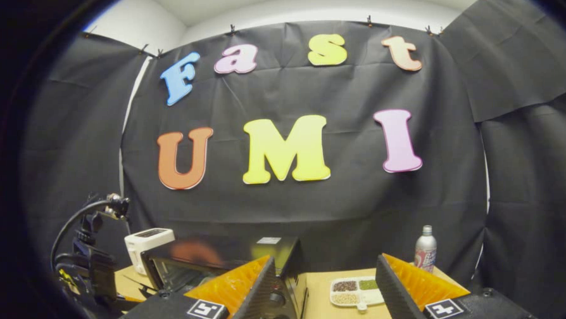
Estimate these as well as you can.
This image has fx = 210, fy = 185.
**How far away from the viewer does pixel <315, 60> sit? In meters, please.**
Approximately 0.864 m.

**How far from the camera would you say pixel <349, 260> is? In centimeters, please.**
The camera is 67.0 cm from pixel <349, 260>.

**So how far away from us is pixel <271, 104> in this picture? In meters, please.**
Looks like 0.852 m.

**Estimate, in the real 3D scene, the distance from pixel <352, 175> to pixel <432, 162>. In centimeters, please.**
Straight line: 35.5 cm.

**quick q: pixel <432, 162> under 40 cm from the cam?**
Nope

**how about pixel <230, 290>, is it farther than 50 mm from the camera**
Yep

